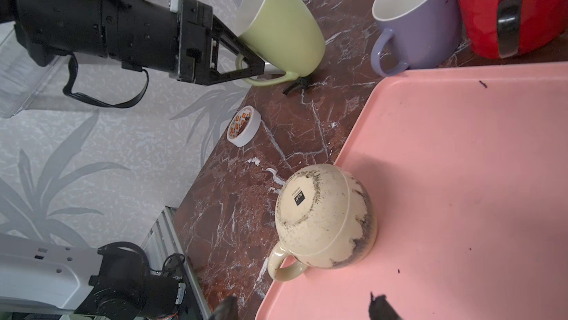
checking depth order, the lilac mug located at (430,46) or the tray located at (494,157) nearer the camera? the tray
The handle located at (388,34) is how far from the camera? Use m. 0.271 m
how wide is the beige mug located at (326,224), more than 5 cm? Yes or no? yes
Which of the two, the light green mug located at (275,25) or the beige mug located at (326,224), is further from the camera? the light green mug
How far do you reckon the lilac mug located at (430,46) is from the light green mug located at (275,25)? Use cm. 18.2 cm
